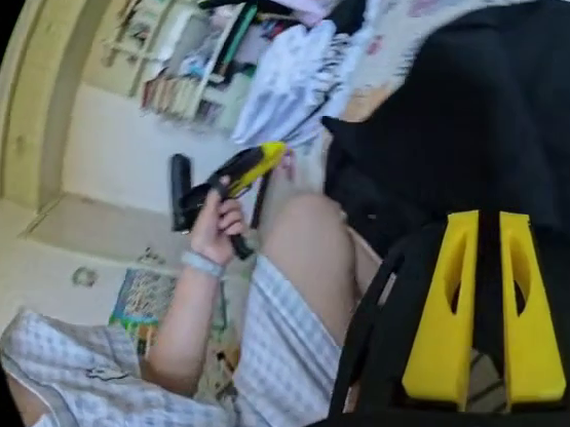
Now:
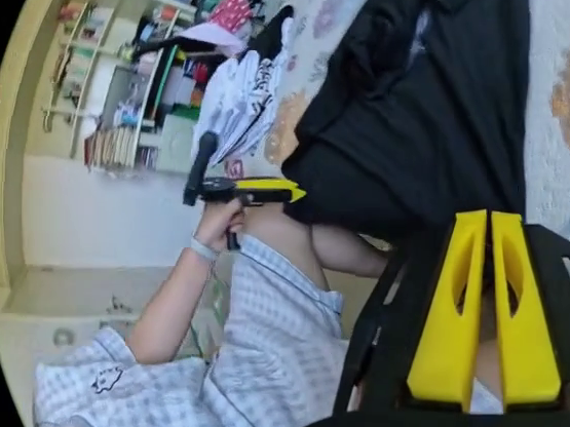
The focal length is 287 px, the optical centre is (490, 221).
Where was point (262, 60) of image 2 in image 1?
[337, 34]
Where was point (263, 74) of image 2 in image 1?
[335, 53]
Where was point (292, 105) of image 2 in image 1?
[365, 100]
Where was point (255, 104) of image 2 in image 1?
[317, 91]
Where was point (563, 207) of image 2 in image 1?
out of view
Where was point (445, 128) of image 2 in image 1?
out of view
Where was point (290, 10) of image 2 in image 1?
out of view
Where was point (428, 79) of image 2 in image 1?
out of view
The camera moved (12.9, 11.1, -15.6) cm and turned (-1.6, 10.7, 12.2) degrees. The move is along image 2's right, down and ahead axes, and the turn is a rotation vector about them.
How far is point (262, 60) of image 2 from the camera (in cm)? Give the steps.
In image 1: (337, 34)
Lens distortion: too large to triangulate
Depth by eye ≈ 54.9 cm
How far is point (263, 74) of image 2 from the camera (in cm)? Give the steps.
In image 1: (335, 53)
Lens distortion: too large to triangulate
Depth by eye ≈ 54.8 cm
